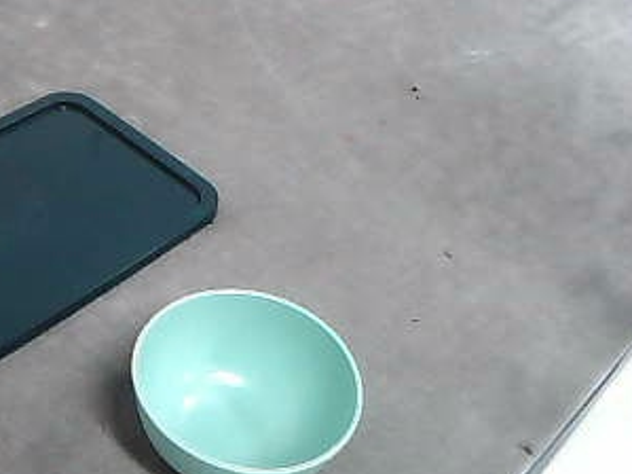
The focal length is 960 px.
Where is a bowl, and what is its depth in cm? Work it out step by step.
Location: (248, 384)
Opposite edges: (148, 436), (341, 340)
Apparent size = sqrt((341 - 148)^2 + (436 - 340)^2) = 216 px
Physical size ≈ 11.5 cm
Depth = focal length * physical size / apparent size = 960 * 11.5 / 216 = 51.1 cm
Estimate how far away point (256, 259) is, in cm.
62.8
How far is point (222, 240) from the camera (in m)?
0.633
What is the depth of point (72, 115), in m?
0.692
